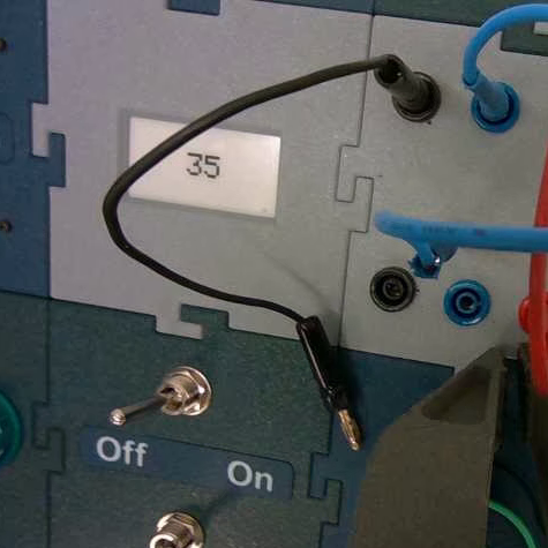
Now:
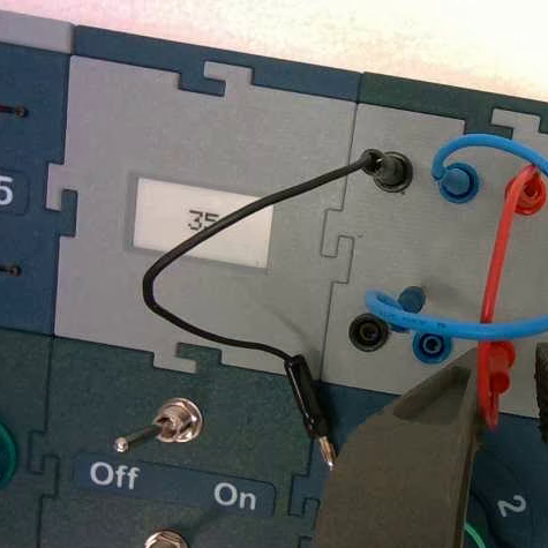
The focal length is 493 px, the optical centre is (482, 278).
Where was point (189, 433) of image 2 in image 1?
[197, 405]
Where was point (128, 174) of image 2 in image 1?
[118, 112]
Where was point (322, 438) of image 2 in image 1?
[342, 412]
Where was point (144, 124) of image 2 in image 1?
[133, 52]
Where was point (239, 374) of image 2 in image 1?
[249, 339]
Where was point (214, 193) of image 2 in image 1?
[213, 131]
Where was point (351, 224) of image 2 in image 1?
[369, 162]
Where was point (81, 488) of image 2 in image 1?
[88, 465]
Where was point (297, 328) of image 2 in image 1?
[311, 286]
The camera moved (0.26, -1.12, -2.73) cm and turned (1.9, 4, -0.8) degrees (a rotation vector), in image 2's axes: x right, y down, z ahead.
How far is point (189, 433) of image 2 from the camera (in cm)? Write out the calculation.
Same point in image 1: (197, 405)
Lens distortion: small
Corrected for the turn = (197, 405) rotated by (-1.9, -4, 0.8) degrees = (144, 424)
Shift in x = 144 − 189 = -45 px
Pixels from centre = 144 − 482 = -338 px
Depth = (focal length × move right − pixels from centre × move ahead) / shift = (493 × 0.26 − (-338) × (-2.73)) / (-45) = (128.18 − 922.74) / (-45) = -794.56 / (-45) = 17.7 cm
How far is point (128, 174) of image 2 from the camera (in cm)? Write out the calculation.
Same point in image 1: (118, 112)
Lens distortion: small
Corrected for the turn = (118, 112) rotated by (-1.9, -4, 0.8) degrees = (69, 116)
Shift in x = 69 − 128 = -59 px
Pixels from centre = 69 − 482 = -413 px
Depth = (focal length × move right − pixels from centre × move ahead) / shift = (493 × 0.26 − (-413) × (-2.73)) / (-59) = (128.18 − 1127.49) / (-59) = -999.31 / (-59) = 16.9 cm
